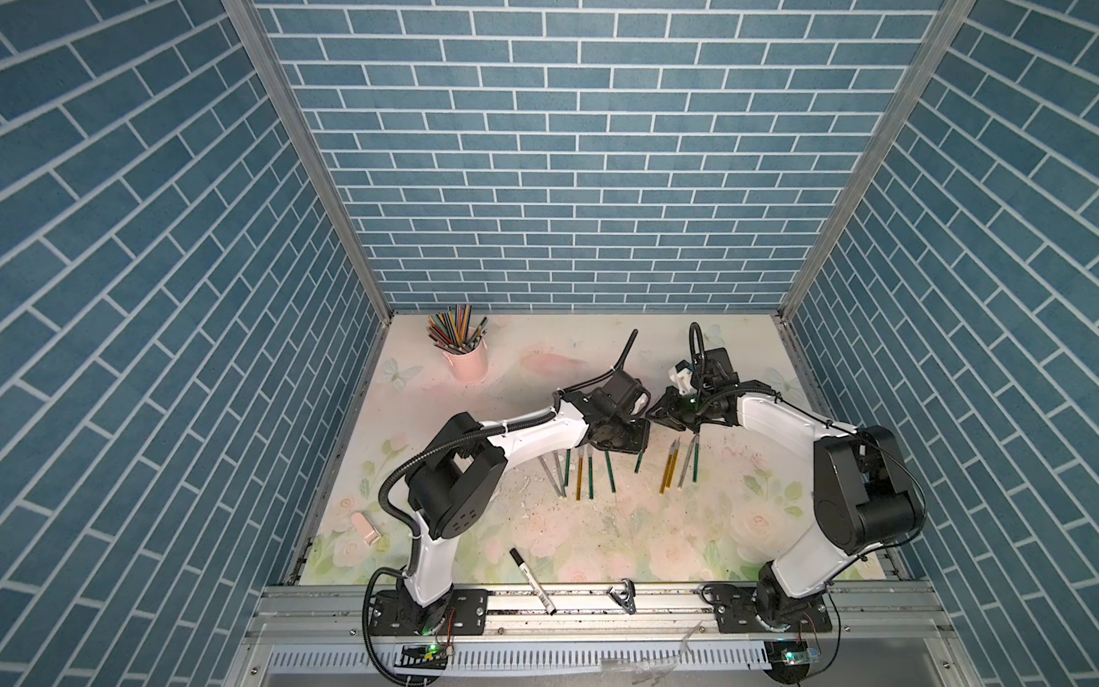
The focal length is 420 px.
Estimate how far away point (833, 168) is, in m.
0.941
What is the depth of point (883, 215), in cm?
89.8
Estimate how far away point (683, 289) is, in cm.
121.8
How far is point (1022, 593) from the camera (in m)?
0.627
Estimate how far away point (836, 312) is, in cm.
105.9
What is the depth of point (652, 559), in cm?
81.3
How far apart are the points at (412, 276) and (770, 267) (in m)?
0.988
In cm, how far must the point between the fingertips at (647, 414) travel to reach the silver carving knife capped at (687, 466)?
14.6
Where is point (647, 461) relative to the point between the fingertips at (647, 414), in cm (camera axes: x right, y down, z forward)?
0.4, 10.9, 1.4
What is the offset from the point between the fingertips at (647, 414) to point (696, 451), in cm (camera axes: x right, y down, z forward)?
11.7, 8.9, 2.7
